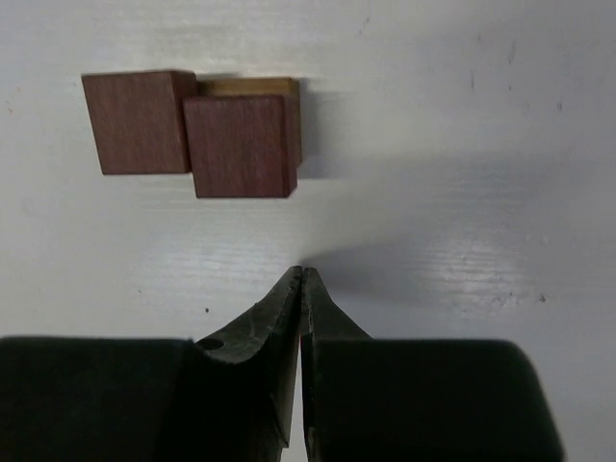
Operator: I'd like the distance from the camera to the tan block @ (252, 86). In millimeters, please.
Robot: 124 millimeters
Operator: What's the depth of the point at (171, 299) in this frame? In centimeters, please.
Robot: 16.5 centimeters
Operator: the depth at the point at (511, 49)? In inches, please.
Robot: 4.5 inches
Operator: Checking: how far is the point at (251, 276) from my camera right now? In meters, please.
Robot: 0.156 meters
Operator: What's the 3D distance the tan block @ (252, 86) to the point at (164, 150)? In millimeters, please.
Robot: 36 millimeters
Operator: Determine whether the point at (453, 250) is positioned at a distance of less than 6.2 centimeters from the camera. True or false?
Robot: False
